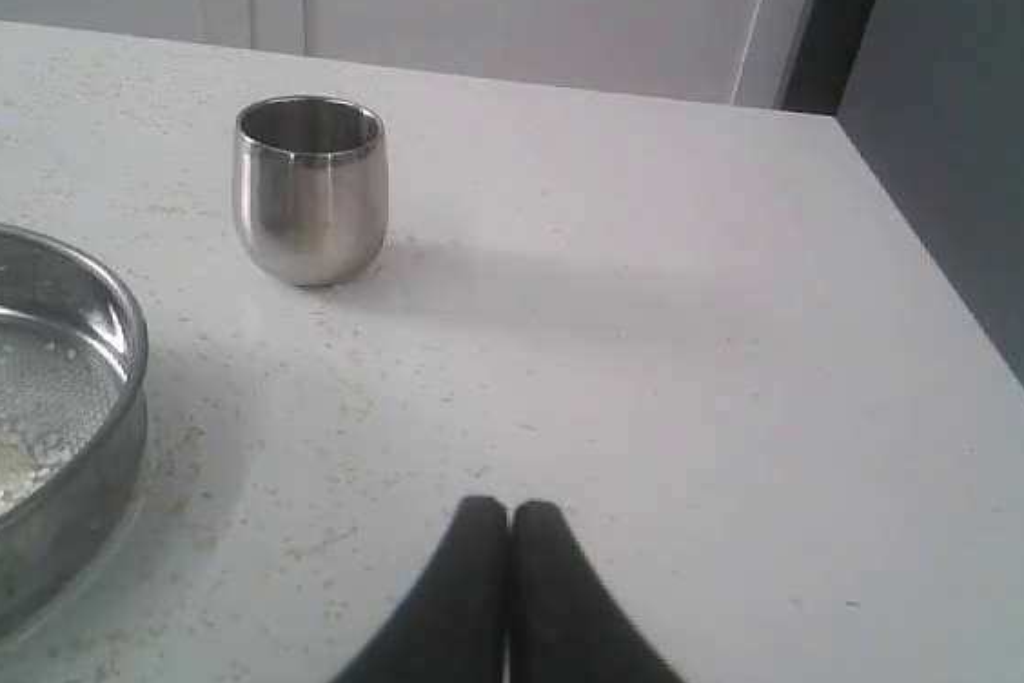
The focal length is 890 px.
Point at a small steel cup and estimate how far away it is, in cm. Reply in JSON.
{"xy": [309, 186], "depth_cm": 41.0}
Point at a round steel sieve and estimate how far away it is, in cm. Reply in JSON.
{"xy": [13, 442], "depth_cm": 34.4}
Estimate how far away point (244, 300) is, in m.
0.439
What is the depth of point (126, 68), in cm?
67.2
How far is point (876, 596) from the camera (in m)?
0.325
